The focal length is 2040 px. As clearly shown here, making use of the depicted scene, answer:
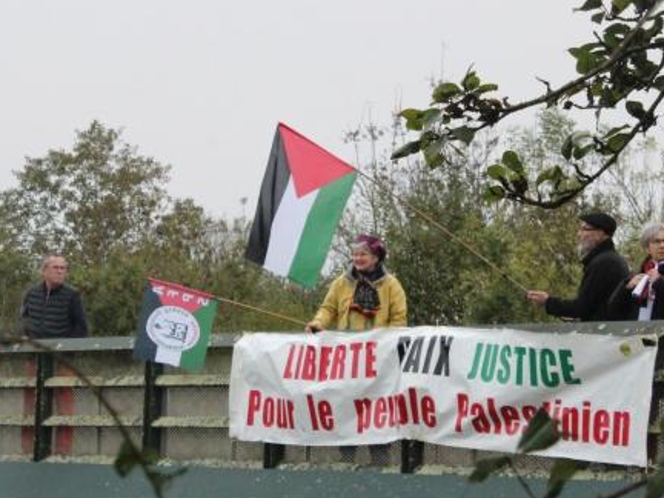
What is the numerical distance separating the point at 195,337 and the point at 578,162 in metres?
7.74

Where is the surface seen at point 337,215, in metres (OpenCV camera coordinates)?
(0.03, -0.21, 12.92)

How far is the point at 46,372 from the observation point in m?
14.0

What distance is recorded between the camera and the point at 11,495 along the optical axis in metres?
13.6

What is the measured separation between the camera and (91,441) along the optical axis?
1349cm

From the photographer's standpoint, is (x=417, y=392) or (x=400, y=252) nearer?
(x=417, y=392)

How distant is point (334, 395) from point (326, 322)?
24.3 inches

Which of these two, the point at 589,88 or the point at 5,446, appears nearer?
the point at 589,88

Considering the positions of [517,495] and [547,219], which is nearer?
[517,495]

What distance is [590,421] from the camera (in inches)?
397

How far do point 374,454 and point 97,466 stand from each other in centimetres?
241

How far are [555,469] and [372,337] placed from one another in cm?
829

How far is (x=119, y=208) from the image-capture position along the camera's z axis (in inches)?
2251

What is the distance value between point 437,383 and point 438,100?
6.04 metres

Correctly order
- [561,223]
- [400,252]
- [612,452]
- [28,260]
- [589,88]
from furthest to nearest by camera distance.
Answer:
[28,260]
[561,223]
[400,252]
[612,452]
[589,88]

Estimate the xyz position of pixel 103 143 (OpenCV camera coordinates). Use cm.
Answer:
(-650, -300, 5788)

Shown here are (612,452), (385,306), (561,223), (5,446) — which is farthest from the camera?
(561,223)

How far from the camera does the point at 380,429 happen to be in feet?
36.7

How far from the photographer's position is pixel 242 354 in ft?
39.7

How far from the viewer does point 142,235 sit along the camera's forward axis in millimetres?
55710

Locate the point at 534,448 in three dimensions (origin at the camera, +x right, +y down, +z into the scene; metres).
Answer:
(0.28, 0.28, 2.83)

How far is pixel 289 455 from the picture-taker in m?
12.0

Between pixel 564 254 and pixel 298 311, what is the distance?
434 cm
